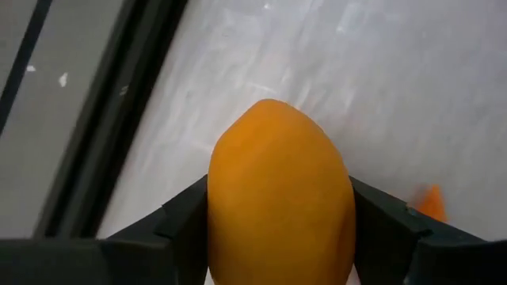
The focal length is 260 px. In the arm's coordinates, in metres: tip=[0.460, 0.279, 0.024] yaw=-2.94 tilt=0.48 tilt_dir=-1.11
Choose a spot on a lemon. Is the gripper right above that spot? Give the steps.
Lemon: at (279, 199)
Spot straight below the gripper: (279, 189)
Offset right in the image ≈ 0.002 m
Offset up in the image ≈ 0.000 m
Image right, in the arm's axes = (cos(yaw), sin(yaw)) = (cos(-2.94), sin(-2.94)) = (-0.980, -0.200)
Image up, in the arm's axes = (-sin(yaw), cos(yaw)) = (0.200, -0.980)
Move = offset right · image right + offset up · image up = 0.002 · (-0.980, -0.200) + 0.000 · (0.200, -0.980) = (-0.002, 0.000) m
Goal = tip + move = (0.460, 0.279) + (-0.002, 0.000) = (0.458, 0.279) m
Length of the move = √((-0.002)² + 0.000²) = 0.002 m
Lined up (within 0.02 m)? 0.002 < 0.02, so yes
